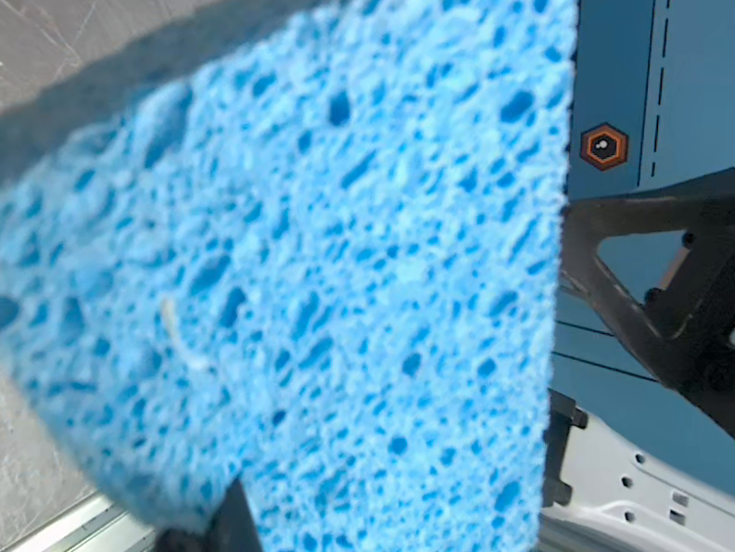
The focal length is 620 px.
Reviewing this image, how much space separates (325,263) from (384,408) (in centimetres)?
2.9

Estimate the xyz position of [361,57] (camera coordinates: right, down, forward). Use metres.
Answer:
(-0.001, -0.023, 0.068)

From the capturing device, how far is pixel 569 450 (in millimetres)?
471

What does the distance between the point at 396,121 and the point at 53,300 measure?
44 millimetres

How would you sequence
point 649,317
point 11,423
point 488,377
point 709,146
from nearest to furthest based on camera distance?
point 488,377, point 649,317, point 11,423, point 709,146

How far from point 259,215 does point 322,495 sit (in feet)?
0.158

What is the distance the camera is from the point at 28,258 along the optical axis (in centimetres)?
5.9

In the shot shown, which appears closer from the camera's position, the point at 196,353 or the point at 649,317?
the point at 196,353

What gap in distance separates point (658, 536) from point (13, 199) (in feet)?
1.577

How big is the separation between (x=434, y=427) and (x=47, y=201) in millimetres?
72

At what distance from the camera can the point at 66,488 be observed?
297 millimetres

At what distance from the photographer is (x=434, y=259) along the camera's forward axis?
9.0cm

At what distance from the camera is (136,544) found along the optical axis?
0.352 meters

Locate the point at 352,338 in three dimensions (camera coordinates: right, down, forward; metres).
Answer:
(-0.003, 0.007, 0.090)

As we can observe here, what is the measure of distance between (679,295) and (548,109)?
0.500 feet

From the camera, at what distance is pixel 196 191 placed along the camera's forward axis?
0.066 meters

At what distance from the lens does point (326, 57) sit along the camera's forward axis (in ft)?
0.217

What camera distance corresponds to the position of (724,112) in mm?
682

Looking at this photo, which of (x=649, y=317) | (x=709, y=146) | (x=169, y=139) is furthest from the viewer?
(x=709, y=146)

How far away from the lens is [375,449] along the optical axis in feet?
0.341

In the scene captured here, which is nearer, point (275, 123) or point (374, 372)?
point (275, 123)

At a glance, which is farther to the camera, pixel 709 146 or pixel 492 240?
pixel 709 146

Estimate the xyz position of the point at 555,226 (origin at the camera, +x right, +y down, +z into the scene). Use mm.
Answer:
(26, -8, 100)
